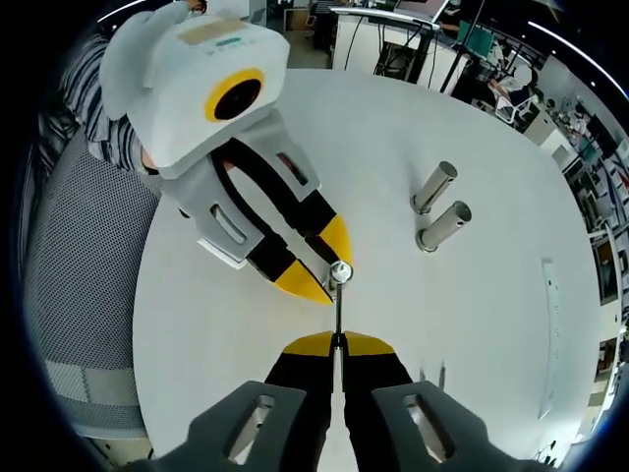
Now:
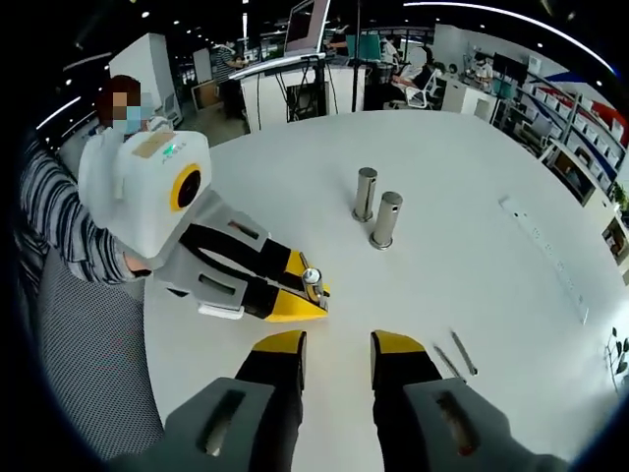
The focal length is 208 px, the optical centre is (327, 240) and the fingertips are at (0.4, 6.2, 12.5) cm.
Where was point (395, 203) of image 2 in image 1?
[463, 217]
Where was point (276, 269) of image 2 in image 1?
[310, 228]
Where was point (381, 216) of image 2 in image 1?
[441, 221]
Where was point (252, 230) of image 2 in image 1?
[302, 173]
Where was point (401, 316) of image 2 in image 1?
[409, 329]
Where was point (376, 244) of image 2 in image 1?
[421, 244]
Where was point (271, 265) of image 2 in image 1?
[307, 222]
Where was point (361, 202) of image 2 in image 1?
[425, 192]
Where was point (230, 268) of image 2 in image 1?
[252, 211]
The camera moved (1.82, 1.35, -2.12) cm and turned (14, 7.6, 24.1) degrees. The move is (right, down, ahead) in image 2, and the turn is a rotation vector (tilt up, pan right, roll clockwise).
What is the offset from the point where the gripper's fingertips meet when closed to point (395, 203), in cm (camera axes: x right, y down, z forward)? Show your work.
Same point in image 1: (463, 217)
Lens distortion: too large to triangulate
Depth by eye ≈ 17.5 cm
Right of the camera ≈ 6.0 cm
Down from the camera ≈ -3.3 cm
From the fingertips = (right, down, depth) - fingertips = (6.0, -3.3, 17.5) - (0.4, 6.2, 12.5) = (5.6, -9.5, 5.0) cm
Between the fingers? no
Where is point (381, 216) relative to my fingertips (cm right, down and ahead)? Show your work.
Same point in image 1: (441, 221)
Lens distortion: too large to triangulate
Depth by eye ≈ 19.3 cm
Right of the camera ≈ 5.2 cm
Down from the camera ≈ -2.3 cm
From the fingertips = (right, down, depth) - fingertips = (5.2, -2.3, 19.3) - (0.4, 6.2, 12.5) = (4.8, -8.5, 6.8) cm
Between the fingers? no
